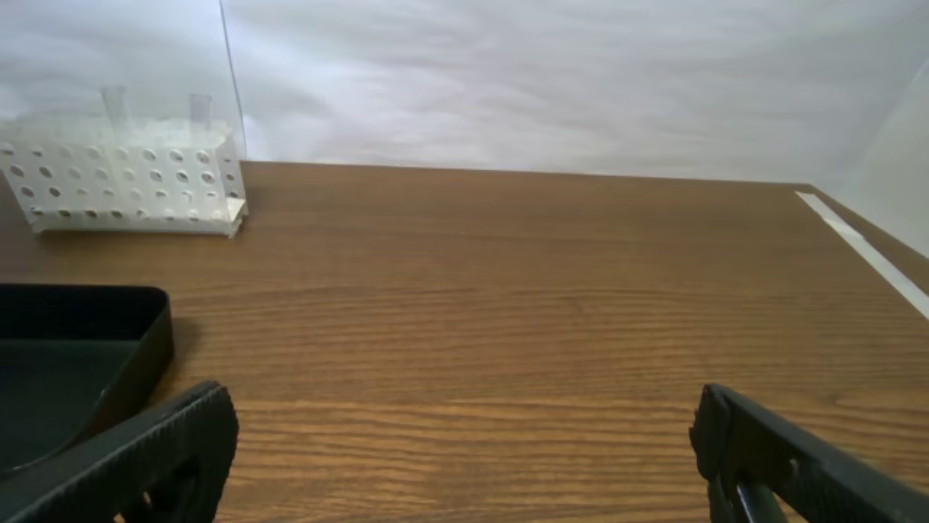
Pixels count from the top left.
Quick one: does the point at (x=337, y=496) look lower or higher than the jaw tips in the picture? In the picture, the point at (x=337, y=496) appears lower than the jaw tips.
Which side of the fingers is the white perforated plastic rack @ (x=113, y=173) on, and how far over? Estimate: 32.1 centimetres to the left.
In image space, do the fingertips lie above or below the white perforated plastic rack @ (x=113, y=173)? The fingertips appear below the white perforated plastic rack @ (x=113, y=173) in the photo.
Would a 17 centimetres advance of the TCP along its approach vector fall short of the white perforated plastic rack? Yes.
